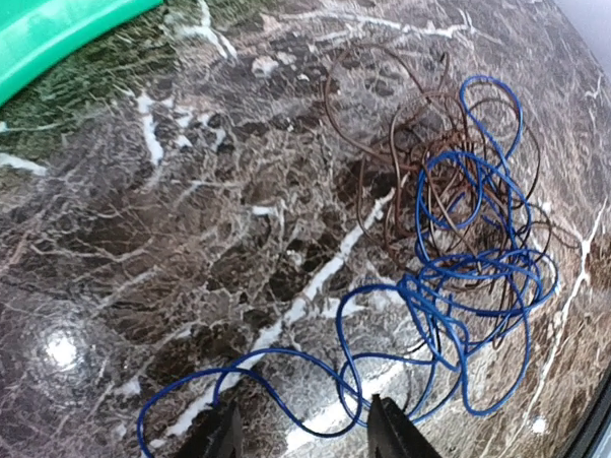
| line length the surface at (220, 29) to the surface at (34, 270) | 15.7 centimeters |
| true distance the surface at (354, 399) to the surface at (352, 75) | 17.4 centimeters |
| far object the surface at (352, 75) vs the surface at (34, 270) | the surface at (352, 75) |
